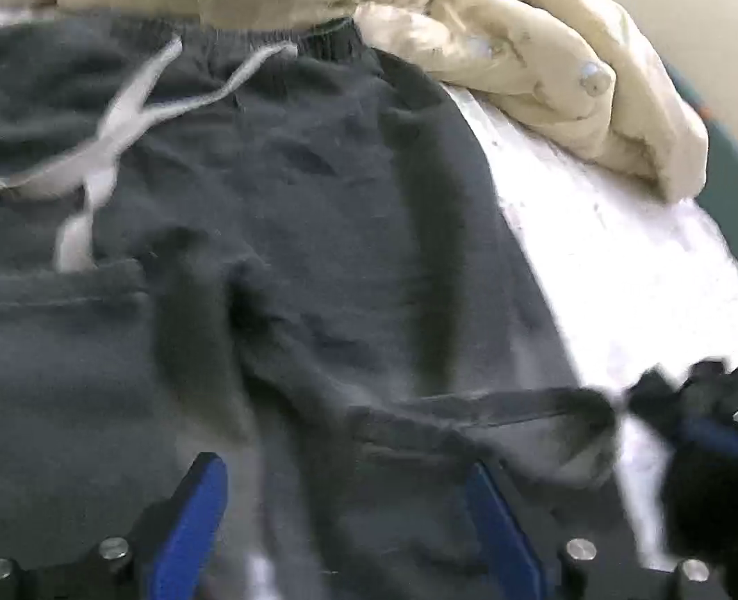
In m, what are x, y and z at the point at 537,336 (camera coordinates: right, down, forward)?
(0.117, 0.022, 0.280)

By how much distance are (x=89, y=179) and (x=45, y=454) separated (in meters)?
0.162

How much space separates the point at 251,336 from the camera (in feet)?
0.655

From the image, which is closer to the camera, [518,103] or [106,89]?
[106,89]

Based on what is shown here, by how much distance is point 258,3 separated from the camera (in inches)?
15.48

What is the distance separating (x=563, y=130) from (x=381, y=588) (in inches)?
23.45

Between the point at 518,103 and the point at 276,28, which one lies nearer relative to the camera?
the point at 276,28

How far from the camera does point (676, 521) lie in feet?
0.858

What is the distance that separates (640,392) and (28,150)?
0.501m

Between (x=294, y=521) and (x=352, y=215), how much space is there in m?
0.190

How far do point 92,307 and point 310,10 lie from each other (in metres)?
0.440

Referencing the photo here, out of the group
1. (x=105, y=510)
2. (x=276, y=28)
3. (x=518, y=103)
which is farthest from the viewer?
(x=518, y=103)

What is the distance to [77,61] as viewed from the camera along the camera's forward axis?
0.766ft

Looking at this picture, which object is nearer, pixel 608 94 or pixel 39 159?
pixel 39 159

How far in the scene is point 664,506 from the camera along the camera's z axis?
27.4cm

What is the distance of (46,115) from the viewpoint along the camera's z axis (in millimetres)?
209

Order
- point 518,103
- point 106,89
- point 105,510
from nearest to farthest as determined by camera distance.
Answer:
point 105,510
point 106,89
point 518,103

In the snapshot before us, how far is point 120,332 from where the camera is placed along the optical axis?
17.6cm

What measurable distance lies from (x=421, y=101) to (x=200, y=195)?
0.213 meters

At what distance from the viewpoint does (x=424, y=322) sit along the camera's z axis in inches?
9.95

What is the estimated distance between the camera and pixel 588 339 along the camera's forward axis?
0.342 metres

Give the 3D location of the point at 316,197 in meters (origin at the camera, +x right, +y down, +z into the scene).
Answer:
(-0.034, -0.068, 0.279)

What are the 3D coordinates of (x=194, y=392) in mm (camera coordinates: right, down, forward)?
(-78, 40, 177)
